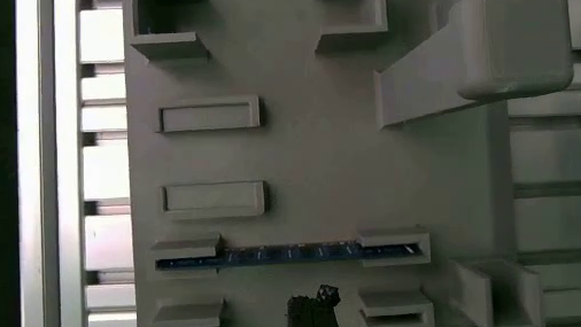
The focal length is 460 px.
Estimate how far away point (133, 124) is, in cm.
25.6
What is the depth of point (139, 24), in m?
0.222
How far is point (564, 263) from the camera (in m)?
0.268
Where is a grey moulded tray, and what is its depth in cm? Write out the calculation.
Location: (281, 184)
Edges: (130, 159), (507, 143)
Size in the image = √((507 − 130)² + (159 − 143)²) = 377 px
Physical size ≈ 21.6 cm
Distance from the camera = focal length × physical size ÷ size in the image = 460 × 21.6 ÷ 377 = 26.4 cm
